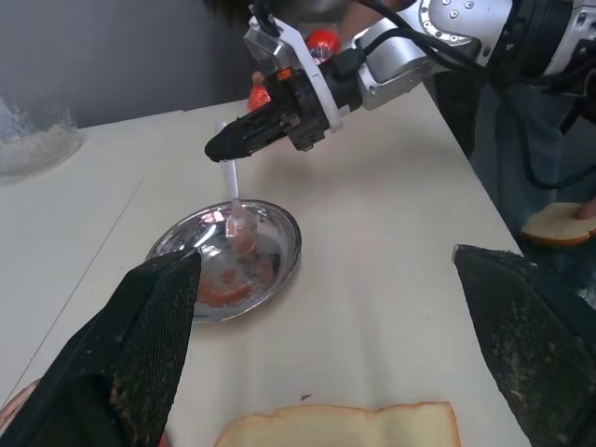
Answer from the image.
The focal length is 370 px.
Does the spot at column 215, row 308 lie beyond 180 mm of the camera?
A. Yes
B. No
A
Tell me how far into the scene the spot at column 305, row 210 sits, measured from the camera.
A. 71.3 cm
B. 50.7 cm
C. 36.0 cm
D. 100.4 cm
C
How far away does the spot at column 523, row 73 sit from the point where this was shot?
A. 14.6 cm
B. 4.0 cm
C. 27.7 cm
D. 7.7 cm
C
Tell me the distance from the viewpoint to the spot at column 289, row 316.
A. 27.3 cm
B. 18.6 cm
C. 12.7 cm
A
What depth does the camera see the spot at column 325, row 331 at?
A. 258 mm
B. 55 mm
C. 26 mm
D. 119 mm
A
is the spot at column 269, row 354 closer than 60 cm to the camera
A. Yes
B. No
A
